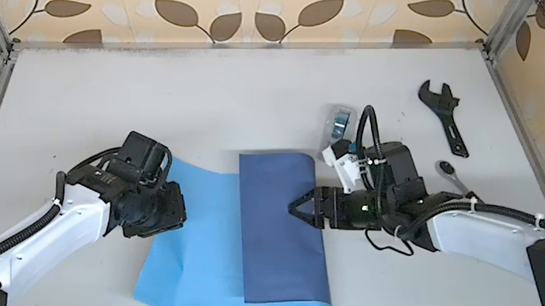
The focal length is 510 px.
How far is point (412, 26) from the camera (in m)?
1.21
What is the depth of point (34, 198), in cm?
58.6
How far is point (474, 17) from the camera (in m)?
1.20
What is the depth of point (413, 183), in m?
0.74
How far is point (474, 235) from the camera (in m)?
0.59
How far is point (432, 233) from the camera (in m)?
0.66
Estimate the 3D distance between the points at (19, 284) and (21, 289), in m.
0.007
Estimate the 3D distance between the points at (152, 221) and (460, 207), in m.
0.41
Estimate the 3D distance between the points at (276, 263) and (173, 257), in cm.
17.8
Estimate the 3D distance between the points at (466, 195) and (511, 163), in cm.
13.2
